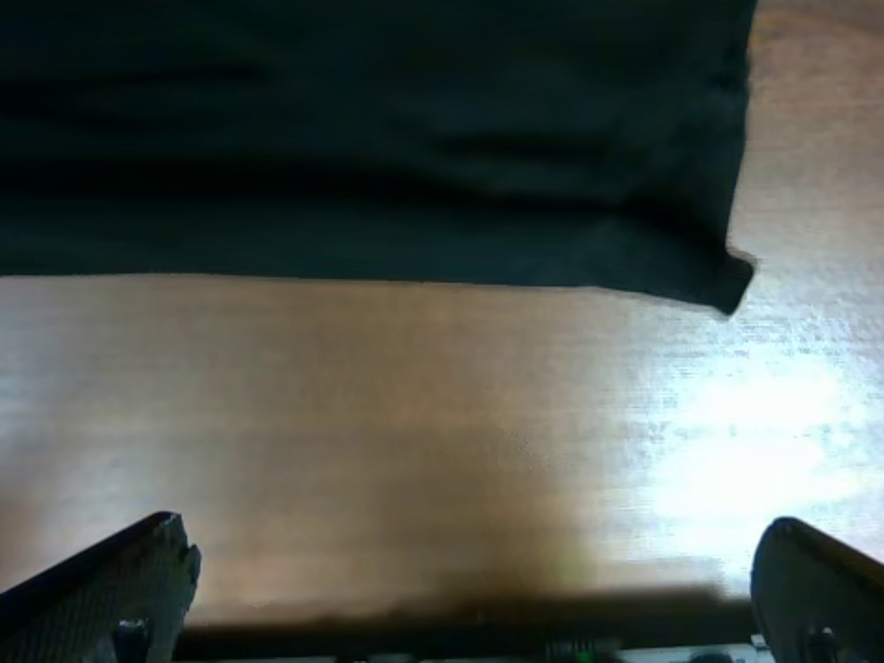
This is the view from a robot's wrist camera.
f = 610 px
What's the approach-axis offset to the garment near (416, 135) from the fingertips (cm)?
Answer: 20.2cm
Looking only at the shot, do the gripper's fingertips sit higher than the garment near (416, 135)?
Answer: no
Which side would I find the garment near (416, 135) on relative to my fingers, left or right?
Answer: left
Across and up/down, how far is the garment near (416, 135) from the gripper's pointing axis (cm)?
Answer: left by 2.5cm, up by 3.6cm
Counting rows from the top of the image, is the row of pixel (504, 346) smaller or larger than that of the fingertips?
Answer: smaller
